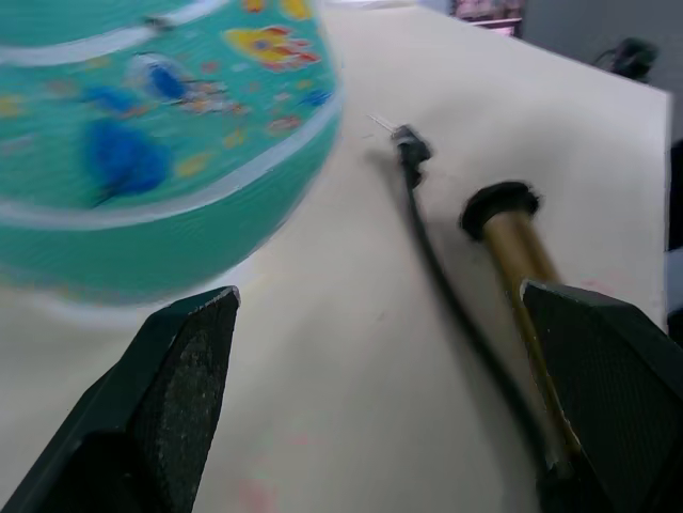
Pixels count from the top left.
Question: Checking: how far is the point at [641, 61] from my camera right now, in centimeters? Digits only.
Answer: 72.4

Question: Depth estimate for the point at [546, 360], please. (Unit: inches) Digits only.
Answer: 3.6

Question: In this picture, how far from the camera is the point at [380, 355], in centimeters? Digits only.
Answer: 18.3

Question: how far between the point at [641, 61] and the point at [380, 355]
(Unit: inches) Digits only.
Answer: 33.0

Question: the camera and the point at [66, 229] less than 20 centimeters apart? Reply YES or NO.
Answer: YES

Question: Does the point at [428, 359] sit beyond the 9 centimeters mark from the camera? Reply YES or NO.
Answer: YES

